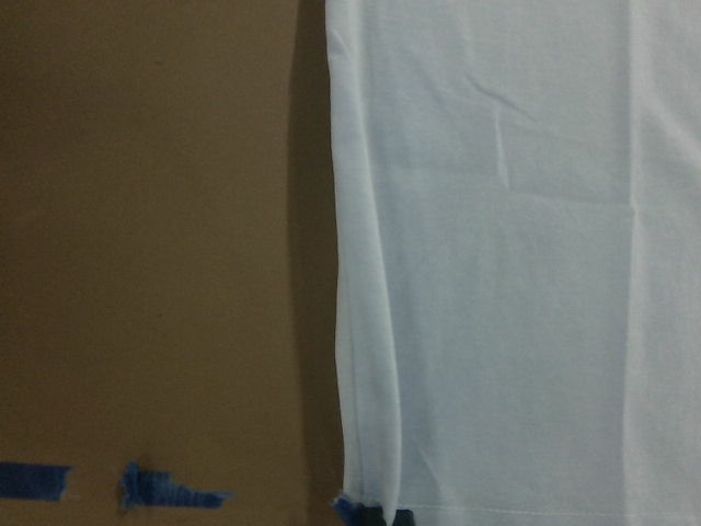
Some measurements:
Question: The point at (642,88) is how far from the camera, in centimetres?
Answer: Roughly 21.9 centimetres.

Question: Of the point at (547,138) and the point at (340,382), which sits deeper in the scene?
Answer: The point at (547,138).

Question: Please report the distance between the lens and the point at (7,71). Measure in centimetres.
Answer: Roughly 16.1 centimetres.

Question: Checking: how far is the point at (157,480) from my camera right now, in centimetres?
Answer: Roughly 15.8 centimetres.

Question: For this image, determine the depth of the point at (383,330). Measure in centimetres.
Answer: Roughly 18.0 centimetres.

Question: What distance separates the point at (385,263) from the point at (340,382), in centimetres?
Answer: Roughly 4.5 centimetres.

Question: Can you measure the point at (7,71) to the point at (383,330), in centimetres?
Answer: Roughly 14.8 centimetres.

